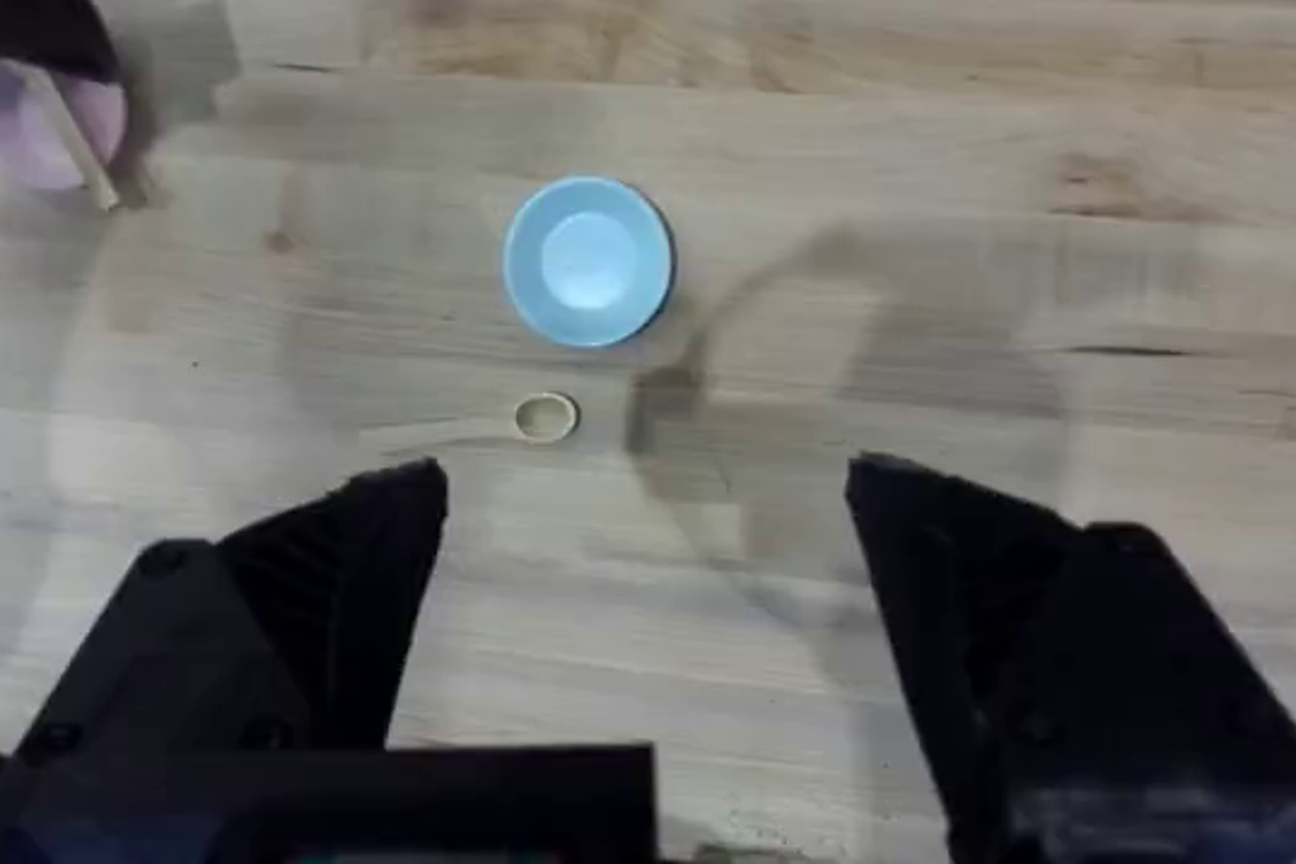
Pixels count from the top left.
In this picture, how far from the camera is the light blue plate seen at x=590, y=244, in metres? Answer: The light blue plate seen at x=590, y=244 sits 0.415m from the camera.
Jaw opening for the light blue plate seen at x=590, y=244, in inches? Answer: The breadth of the light blue plate seen at x=590, y=244 is about 3.1in.
